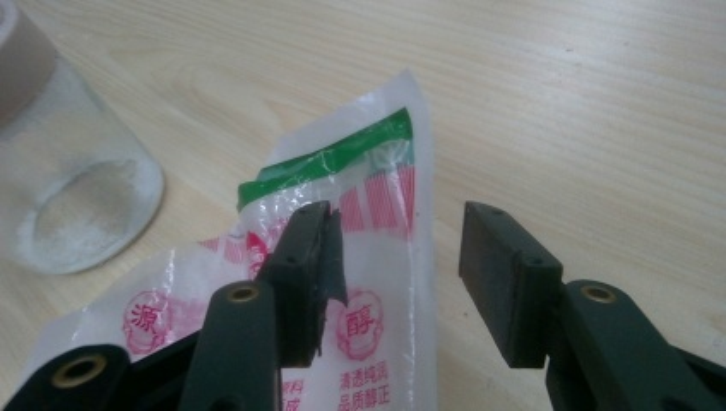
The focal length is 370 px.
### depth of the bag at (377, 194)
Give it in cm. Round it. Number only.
12

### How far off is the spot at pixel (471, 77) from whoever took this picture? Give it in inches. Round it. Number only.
9

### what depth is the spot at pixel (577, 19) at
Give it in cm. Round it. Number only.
24

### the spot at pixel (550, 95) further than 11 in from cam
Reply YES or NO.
NO

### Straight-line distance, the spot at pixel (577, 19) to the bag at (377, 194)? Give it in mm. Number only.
216

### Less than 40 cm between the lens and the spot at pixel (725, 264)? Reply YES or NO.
YES

